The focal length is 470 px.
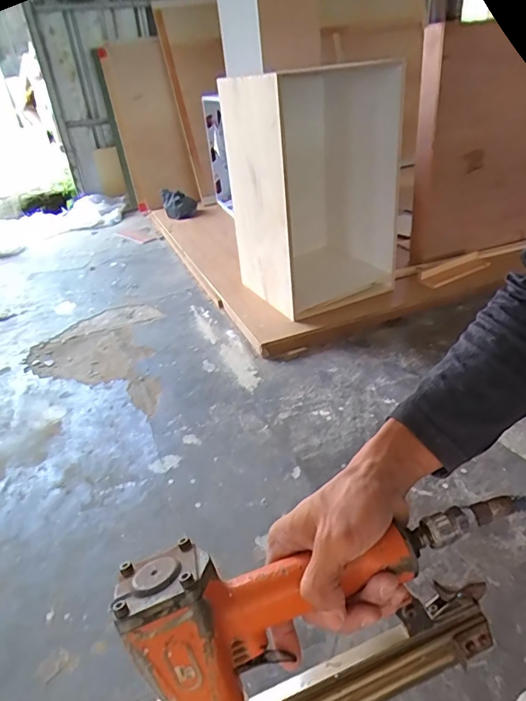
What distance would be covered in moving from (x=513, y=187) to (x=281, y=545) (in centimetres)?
218.2

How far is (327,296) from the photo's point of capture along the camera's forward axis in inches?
72.18

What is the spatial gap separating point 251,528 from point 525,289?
93.1 centimetres

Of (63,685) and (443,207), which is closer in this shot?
(63,685)

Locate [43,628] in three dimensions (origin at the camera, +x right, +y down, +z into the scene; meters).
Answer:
(-0.455, 0.576, 0.977)

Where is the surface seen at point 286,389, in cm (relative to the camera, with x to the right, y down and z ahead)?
(7.9, 13.2, 158.1)

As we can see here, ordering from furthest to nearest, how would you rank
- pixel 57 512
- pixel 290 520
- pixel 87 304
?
pixel 87 304 > pixel 57 512 > pixel 290 520

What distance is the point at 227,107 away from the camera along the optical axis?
5.080 ft

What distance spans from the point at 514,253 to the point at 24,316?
7.604 ft

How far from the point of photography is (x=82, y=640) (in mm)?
945

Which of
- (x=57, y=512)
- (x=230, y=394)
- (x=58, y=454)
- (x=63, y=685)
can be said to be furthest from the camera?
(x=230, y=394)

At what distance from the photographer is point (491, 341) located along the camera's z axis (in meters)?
0.38

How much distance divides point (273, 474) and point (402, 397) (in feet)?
1.69

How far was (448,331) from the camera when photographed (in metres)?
1.83

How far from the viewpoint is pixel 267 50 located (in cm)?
200.5

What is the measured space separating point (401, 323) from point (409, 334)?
0.199ft

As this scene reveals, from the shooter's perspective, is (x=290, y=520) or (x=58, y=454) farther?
(x=58, y=454)

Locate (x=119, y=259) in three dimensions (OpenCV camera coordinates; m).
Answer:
(-0.834, -0.530, 2.745)

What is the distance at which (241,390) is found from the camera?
63.35 inches

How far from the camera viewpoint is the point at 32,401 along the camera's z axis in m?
1.69

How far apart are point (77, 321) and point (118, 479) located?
3.672 feet

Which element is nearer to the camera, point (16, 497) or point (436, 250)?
point (16, 497)

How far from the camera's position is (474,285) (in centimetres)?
198.4
